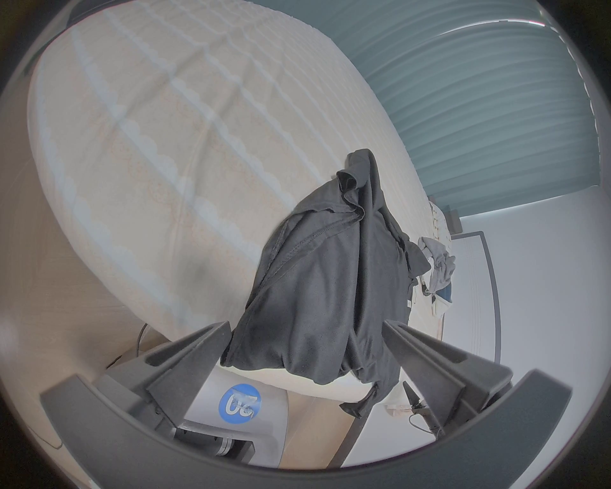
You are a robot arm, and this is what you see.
Input: Say the depth of pixel column 183, row 272. A rough figure will do. Tell me briefly.
Output: Close to 11 cm.
Input: Judge whether pixel column 423, row 111 lies more than 200 cm away from the camera. Answer yes or no.
Output: No.
Input: Checking: how far is pixel column 339, row 147 from my camera right now? A rough figure will do. Tell me briefly.
Output: Roughly 28 cm from the viewpoint.
